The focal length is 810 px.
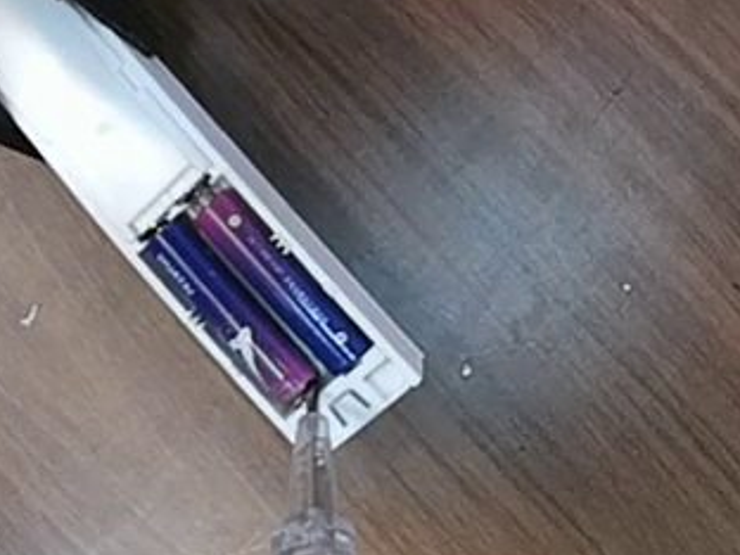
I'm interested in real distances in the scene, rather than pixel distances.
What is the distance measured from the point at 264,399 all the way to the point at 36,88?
0.259 ft

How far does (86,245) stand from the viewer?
182 mm

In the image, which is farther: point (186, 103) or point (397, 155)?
point (397, 155)

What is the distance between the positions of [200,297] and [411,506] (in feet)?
0.23

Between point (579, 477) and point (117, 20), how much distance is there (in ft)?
0.48

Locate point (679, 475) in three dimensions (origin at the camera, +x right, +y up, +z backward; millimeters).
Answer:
(76, -50, -186)

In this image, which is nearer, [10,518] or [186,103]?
[186,103]

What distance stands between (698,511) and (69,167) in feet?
0.55

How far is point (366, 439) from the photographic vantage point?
18.4 centimetres

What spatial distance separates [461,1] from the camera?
0.18m

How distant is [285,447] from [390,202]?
61mm

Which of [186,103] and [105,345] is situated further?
[105,345]

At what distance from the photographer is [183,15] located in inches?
7.13

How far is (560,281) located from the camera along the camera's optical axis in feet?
0.60

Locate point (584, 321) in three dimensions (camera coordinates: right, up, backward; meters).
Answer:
(0.050, -0.011, -0.185)

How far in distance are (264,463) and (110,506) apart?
4.0cm

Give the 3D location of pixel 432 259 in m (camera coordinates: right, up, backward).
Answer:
(0.014, 0.004, -0.184)

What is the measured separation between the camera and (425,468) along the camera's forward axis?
184 millimetres

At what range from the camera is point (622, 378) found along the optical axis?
0.18 metres

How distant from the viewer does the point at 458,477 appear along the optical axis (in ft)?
0.61

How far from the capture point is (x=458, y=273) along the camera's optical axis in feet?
0.60
